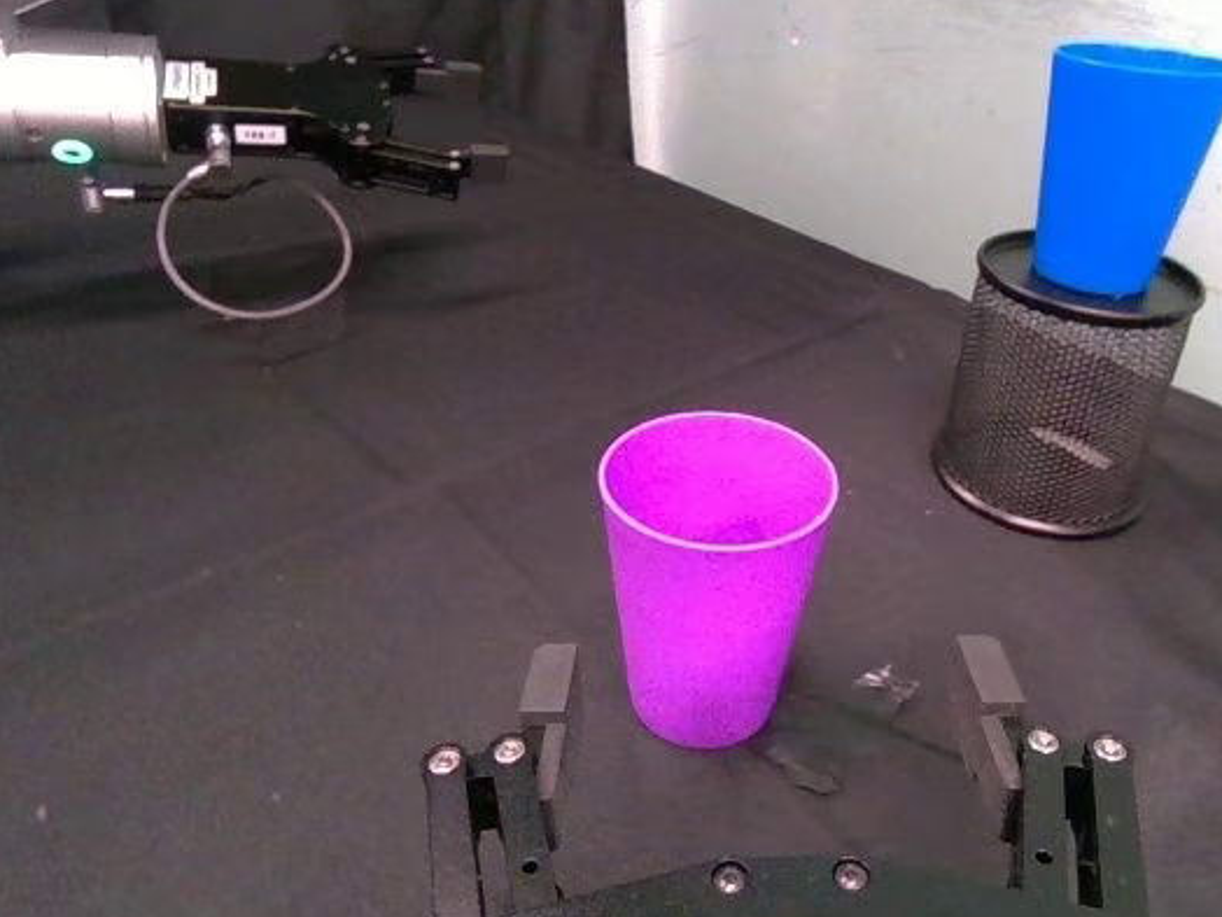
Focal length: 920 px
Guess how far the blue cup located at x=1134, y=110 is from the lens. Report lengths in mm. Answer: 299 mm.
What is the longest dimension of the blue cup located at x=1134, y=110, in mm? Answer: 93 mm.
